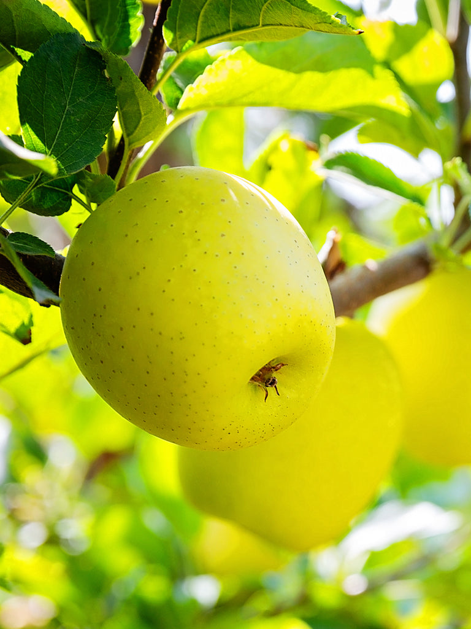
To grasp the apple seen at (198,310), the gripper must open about 0.072 m.
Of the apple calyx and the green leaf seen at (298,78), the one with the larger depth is the green leaf.
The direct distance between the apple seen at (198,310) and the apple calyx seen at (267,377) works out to 0.032 m.
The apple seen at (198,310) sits 0.240 m from the camera.
